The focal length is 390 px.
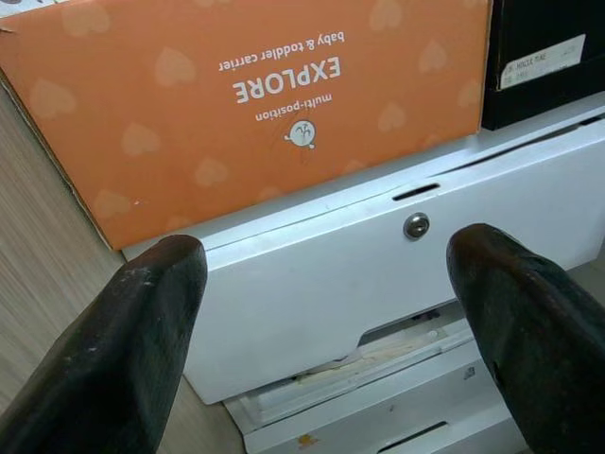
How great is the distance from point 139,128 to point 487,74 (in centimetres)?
24.1

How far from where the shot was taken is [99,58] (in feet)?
0.682

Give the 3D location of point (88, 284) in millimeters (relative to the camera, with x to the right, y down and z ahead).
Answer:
(-123, 33, 217)

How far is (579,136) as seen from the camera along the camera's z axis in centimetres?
31.9

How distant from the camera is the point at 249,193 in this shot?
10.66 inches

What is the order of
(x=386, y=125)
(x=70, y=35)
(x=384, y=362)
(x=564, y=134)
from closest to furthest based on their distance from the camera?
(x=70, y=35) → (x=386, y=125) → (x=564, y=134) → (x=384, y=362)

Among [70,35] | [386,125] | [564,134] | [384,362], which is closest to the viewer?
[70,35]

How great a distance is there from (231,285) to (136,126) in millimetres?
132

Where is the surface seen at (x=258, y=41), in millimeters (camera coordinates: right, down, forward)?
(-28, -107, 223)

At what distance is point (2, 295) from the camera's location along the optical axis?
15.4 centimetres

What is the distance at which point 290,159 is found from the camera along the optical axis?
26.6 cm

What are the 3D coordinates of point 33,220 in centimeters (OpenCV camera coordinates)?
(-13.3, -0.3, 18.8)

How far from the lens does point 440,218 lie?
12.30 inches

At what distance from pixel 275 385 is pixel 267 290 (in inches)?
6.78

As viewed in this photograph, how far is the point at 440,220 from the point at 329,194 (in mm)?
95

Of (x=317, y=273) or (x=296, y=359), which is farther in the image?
(x=296, y=359)

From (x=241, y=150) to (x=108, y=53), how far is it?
0.091 metres

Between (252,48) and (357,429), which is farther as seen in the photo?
(357,429)

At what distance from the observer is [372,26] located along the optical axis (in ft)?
0.776

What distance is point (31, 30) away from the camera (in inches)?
7.67

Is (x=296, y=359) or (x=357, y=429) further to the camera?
(x=357, y=429)

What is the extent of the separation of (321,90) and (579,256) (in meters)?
0.320

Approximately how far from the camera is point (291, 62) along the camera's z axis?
234 millimetres
